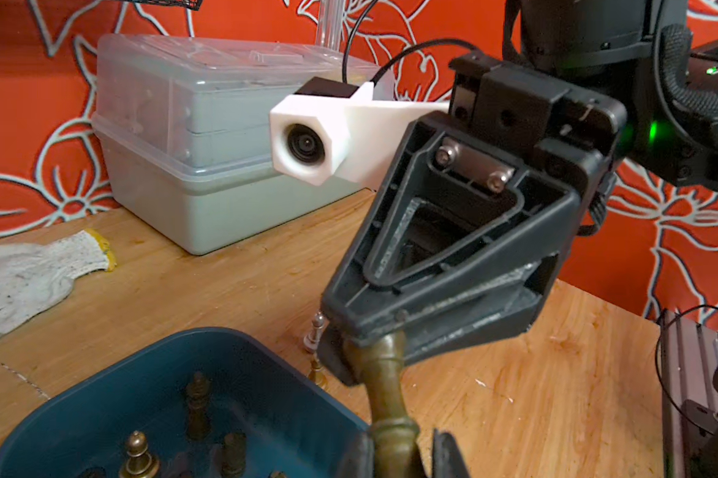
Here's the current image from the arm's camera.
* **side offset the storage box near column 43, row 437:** left: 0.218 metres
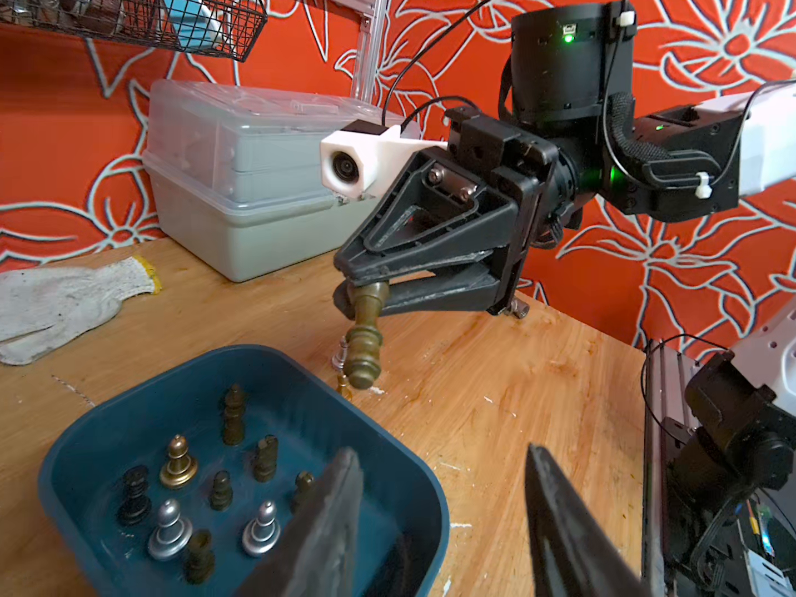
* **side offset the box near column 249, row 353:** left: 0.171 metres
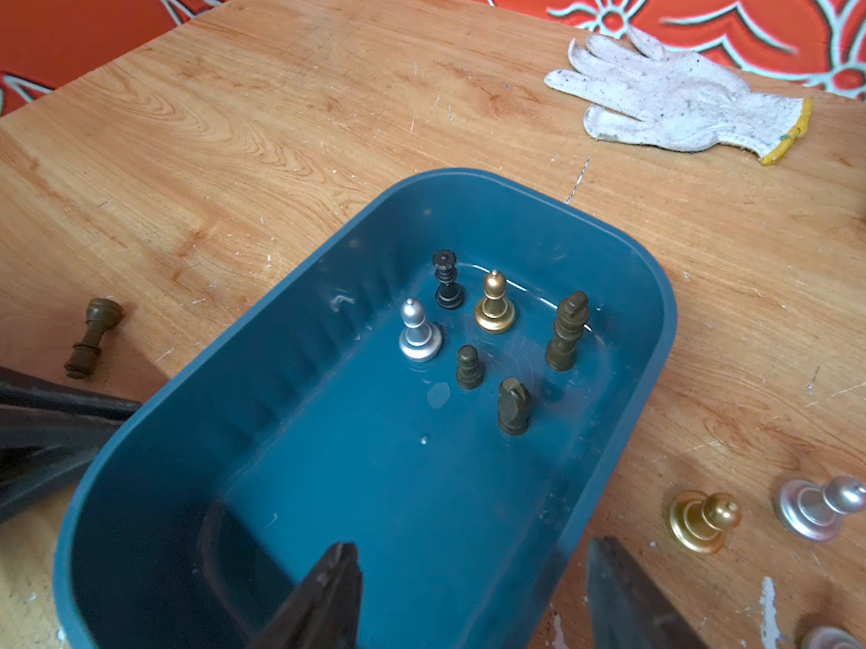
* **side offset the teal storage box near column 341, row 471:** left: 0.070 metres
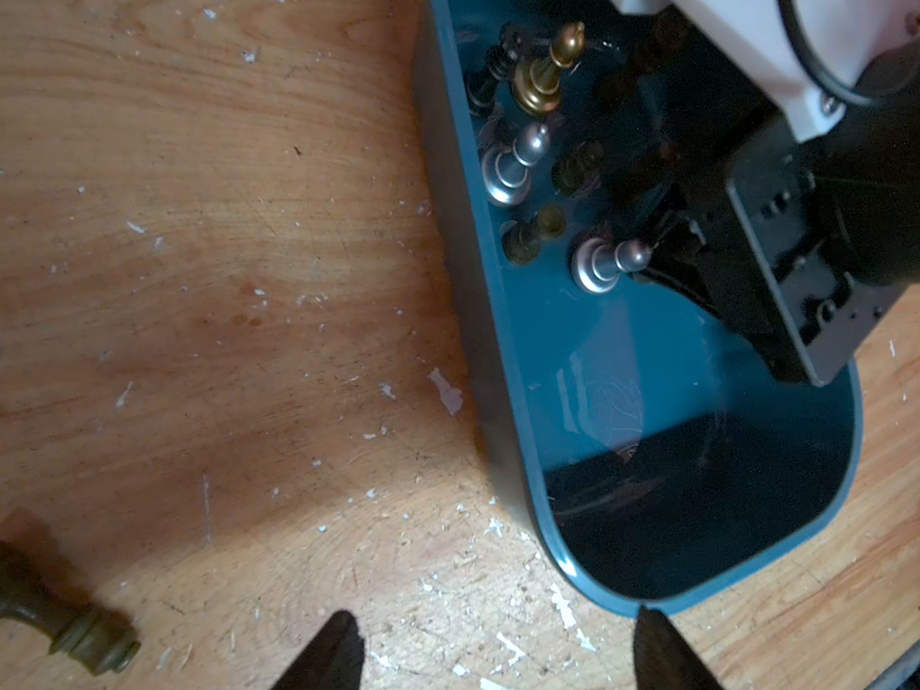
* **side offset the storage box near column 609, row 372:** right: 0.058 metres
